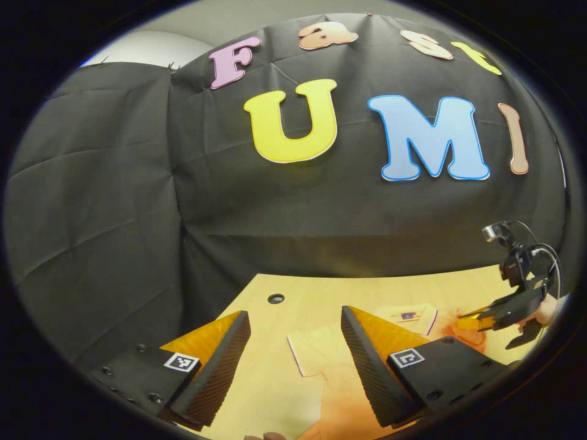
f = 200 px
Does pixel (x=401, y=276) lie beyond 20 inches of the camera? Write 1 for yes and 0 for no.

1

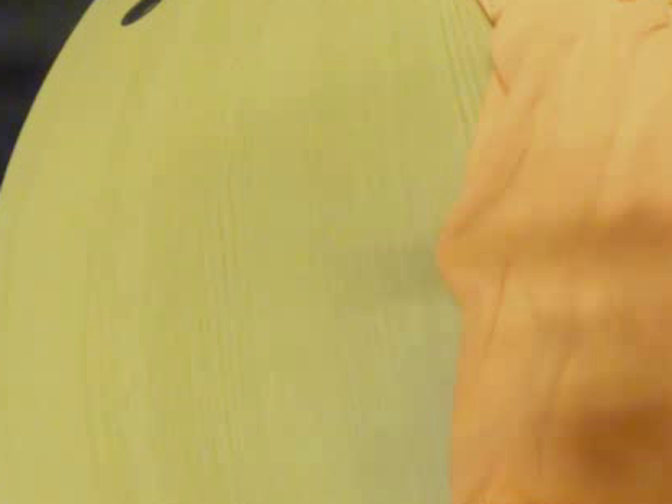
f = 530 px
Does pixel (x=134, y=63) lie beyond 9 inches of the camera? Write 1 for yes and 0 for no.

1

